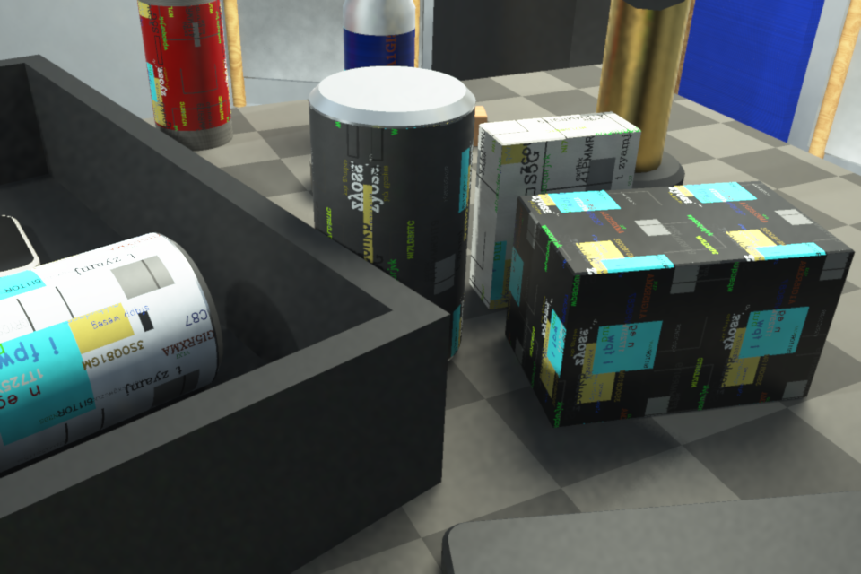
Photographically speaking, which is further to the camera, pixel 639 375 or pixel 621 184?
pixel 621 184

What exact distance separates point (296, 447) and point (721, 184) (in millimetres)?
234

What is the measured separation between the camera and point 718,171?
0.582 meters

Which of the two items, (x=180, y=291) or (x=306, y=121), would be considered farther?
(x=306, y=121)

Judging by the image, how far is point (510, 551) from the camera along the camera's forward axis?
0.884ft

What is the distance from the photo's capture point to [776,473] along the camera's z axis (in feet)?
1.055

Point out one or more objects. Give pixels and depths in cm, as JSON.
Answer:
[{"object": "can", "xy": [397, 176], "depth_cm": 31.2}]

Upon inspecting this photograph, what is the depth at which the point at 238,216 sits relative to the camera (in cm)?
34.2

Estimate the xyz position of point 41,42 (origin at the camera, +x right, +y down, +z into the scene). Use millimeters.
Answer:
(-1339, -842, 2861)

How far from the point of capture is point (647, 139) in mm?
475

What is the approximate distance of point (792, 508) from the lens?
28.9cm

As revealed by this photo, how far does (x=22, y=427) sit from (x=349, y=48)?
0.375 meters

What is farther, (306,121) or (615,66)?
(306,121)

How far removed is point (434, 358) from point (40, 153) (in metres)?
0.369

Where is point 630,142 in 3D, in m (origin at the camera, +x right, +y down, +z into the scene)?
(0.095, -0.069, 0.394)

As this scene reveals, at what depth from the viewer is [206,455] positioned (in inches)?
8.96

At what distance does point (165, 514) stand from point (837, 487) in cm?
24.5

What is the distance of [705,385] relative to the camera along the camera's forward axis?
1.134ft
